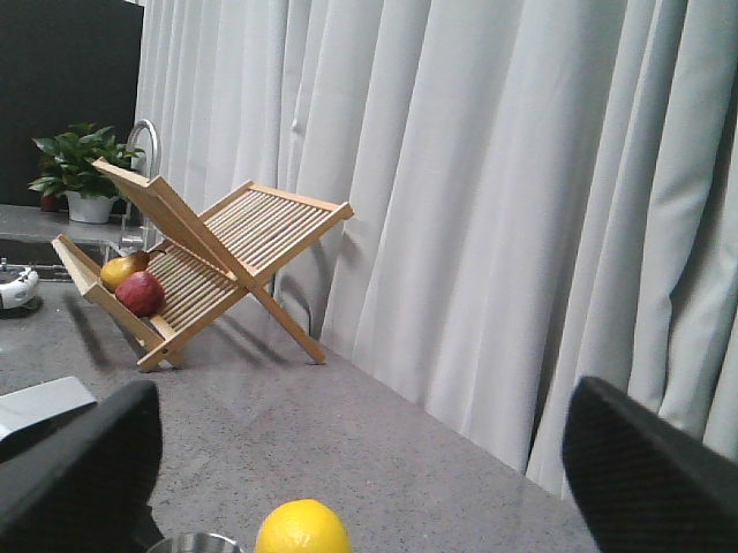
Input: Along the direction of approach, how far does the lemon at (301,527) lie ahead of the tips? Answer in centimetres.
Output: 19.4 cm
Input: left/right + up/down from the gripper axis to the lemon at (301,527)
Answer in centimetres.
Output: left: 4.5 cm; down: 22.5 cm
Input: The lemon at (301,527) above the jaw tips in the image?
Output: no
